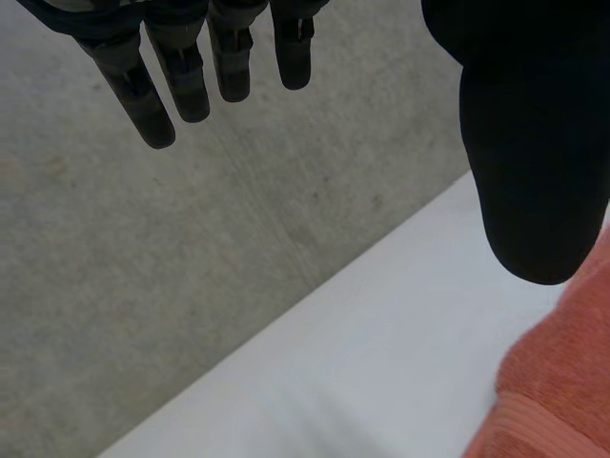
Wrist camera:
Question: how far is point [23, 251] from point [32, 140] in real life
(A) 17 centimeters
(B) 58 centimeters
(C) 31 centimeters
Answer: A

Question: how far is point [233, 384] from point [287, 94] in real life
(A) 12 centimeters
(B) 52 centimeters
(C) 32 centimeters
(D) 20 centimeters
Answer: B

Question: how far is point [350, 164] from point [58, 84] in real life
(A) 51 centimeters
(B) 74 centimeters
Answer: A

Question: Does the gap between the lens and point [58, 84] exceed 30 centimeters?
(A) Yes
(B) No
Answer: A

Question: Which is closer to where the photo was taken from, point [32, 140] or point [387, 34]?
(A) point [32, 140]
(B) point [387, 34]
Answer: A

